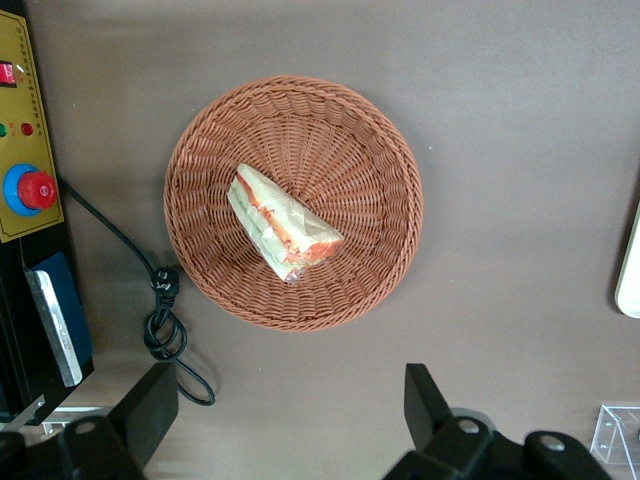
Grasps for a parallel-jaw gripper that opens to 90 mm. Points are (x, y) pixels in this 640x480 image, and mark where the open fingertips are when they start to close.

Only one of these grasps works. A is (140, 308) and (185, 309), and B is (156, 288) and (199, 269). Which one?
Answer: A

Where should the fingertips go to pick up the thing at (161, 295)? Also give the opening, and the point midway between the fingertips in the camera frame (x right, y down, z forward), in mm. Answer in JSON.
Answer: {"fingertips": [[149, 300], [186, 299]], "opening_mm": 53, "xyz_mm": [-212, 75, 532]}

